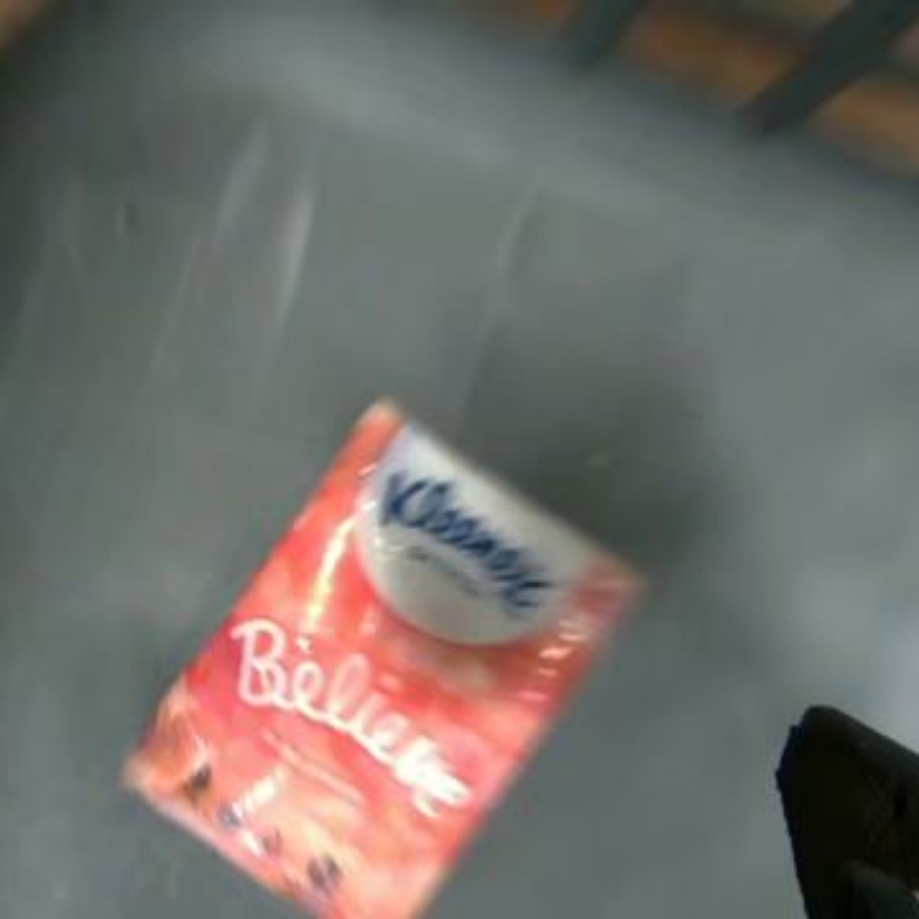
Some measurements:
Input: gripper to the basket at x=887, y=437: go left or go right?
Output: right
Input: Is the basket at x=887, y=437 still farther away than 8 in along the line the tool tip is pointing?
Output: no
